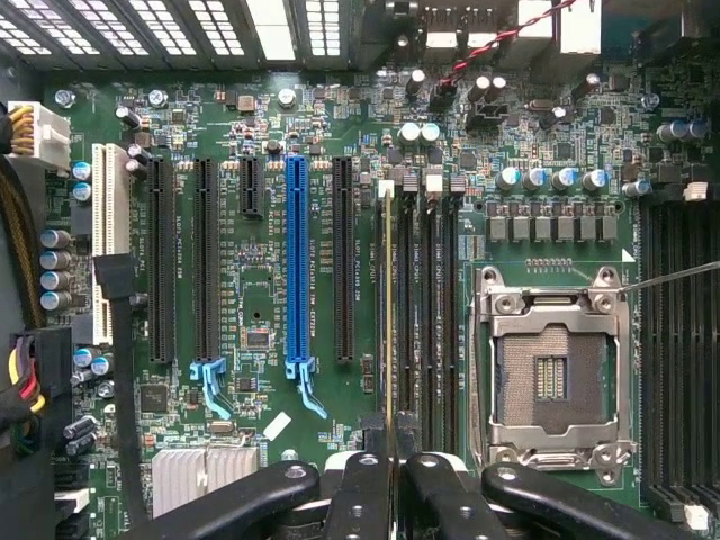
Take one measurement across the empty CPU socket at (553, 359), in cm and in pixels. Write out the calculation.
Actual size ≈ 8.4 cm
Edges: (553, 287), (553, 469)
Size in the image = 469 − 287 = 182 px
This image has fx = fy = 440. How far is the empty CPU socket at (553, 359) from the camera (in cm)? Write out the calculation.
Distance from the camera = focal length × actual size / size in the image = 440 × 8.4 / 182 = 20.3 cm
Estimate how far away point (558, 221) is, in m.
0.20
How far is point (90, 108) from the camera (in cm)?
20.1
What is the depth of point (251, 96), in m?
0.20
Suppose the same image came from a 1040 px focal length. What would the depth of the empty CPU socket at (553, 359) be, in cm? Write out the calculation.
Distance from the camera = focal length × actual size / size in the image = 1040 × 8.4 / 182 = 48.0 cm
